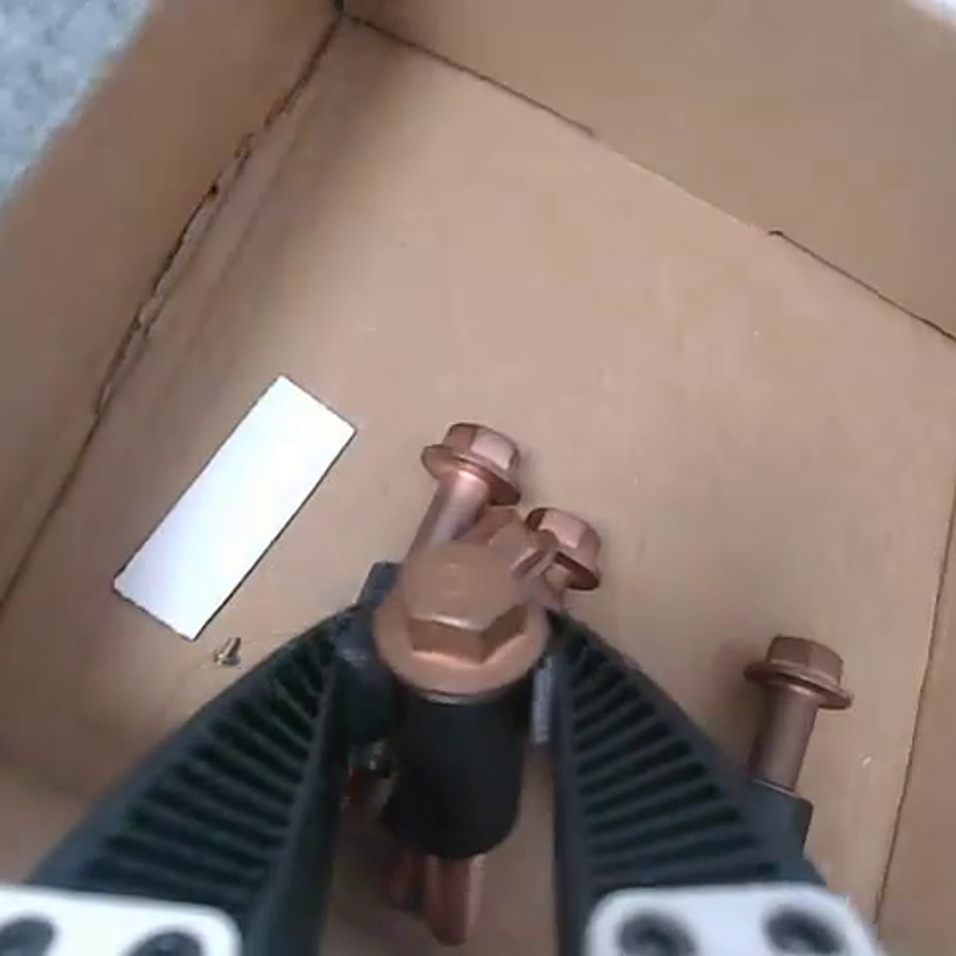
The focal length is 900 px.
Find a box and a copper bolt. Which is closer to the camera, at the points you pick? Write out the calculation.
Box: pixel (757, 257), depth ≈ 22.2 cm
Copper bolt: pixel (797, 676), depth ≈ 17.7 cm
Compare the depths: 17.7 < 22.2
Closer: copper bolt
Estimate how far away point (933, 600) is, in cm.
21.4
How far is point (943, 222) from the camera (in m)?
0.21
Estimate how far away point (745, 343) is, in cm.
21.4
